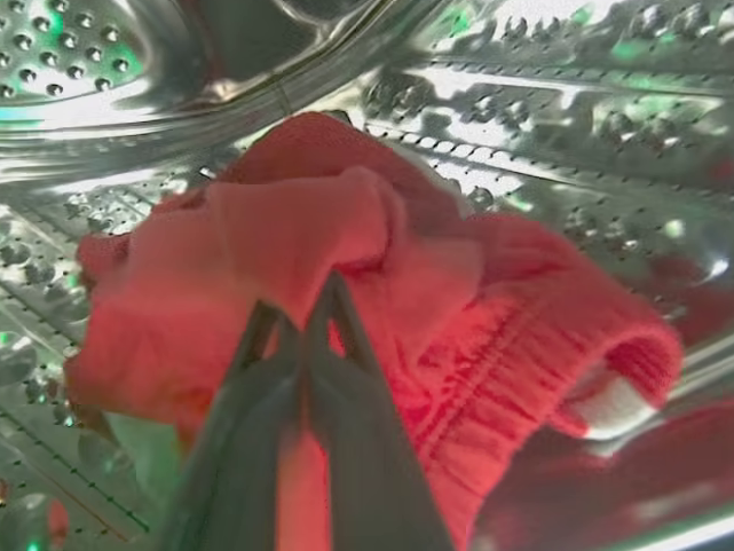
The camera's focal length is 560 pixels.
Checking: how far is the surface at (x=174, y=126) from my camera right now? Tell me briefly.
Answer:
349mm from the camera.
what is distance of the surface at (x=195, y=30) to the camera
Tell me briefly.
Answer:
332mm, roughly.
What's the depth to the surface at (x=434, y=105)? Tell me briefly.
Answer:
About 318mm from the camera.
How far off is the surface at (x=255, y=39) from whoever took this picture? Tell me briefly.
Answer:
Close to 349mm.
Let me know the depth of the surface at (x=158, y=118). Answer in a sentence.
Answer:
It's roughly 349mm from the lens.
If you stretched a string from the surface at (x=174, y=126) straight to the surface at (x=255, y=39), how long would it be? Tell me briefly.
Answer:
Approximately 76mm.
How far is the surface at (x=437, y=58) from where the picture was taken? Answer in a sentence.
Answer:
Its depth is about 334mm.
